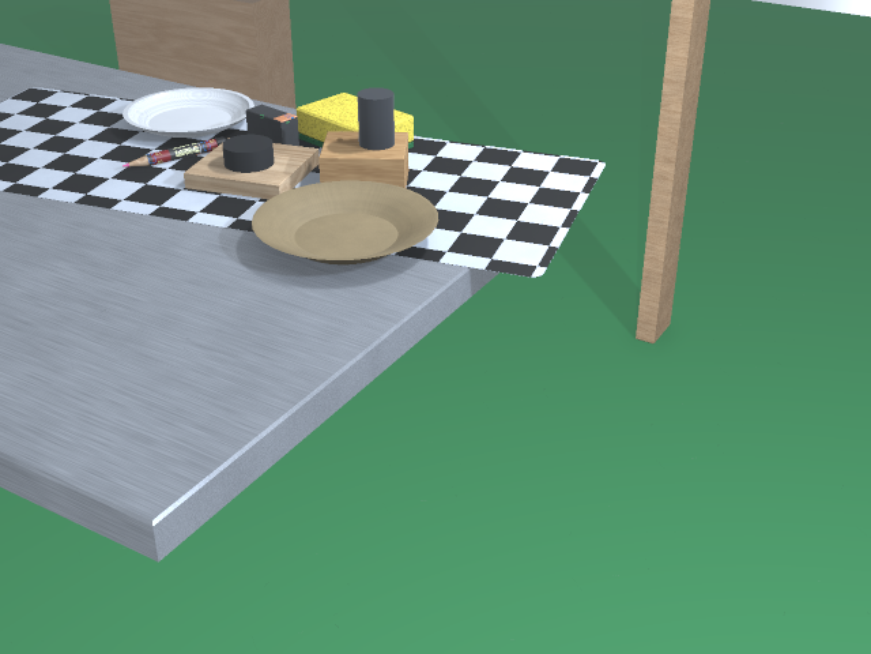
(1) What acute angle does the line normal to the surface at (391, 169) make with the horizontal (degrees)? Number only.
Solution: 0
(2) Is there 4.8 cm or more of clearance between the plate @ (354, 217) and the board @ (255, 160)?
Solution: No.
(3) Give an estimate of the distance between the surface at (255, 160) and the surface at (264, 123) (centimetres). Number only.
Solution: 9.4
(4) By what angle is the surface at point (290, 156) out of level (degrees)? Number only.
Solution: 0
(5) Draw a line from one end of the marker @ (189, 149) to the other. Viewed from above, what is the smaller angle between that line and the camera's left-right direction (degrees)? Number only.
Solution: 35
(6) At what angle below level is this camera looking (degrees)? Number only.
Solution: 31
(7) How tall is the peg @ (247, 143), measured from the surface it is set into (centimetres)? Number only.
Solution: 1.9
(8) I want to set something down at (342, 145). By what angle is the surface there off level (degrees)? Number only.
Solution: 0
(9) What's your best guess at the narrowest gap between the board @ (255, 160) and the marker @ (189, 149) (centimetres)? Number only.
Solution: 0.7
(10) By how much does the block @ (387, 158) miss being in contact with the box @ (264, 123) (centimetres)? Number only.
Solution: 6.1
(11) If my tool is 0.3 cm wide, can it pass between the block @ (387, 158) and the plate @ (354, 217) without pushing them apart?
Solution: Yes.
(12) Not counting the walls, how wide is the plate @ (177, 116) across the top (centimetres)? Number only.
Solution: 12.1
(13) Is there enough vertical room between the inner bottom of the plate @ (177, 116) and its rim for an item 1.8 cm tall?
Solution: No.
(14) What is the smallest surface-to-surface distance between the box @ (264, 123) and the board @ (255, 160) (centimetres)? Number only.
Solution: 1.1
